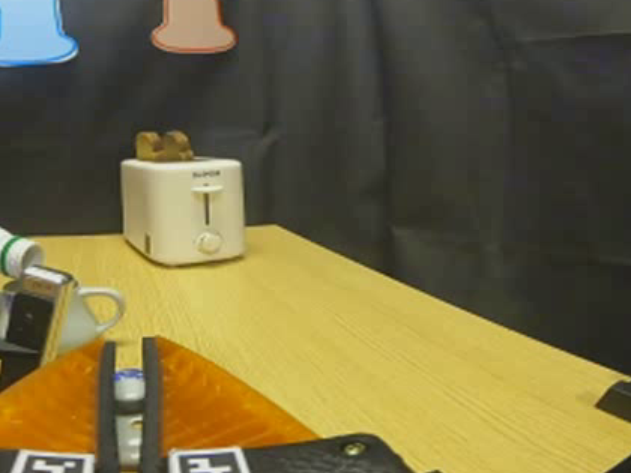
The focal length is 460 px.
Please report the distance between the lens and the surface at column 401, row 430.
about 25.3 centimeters
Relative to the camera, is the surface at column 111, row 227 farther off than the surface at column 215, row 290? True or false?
true
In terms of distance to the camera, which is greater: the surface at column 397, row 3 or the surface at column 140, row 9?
the surface at column 397, row 3
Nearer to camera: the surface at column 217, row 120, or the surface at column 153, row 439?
the surface at column 153, row 439
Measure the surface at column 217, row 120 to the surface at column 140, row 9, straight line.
about 26.5 centimeters
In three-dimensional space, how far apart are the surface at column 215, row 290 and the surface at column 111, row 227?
about 34.5 centimeters
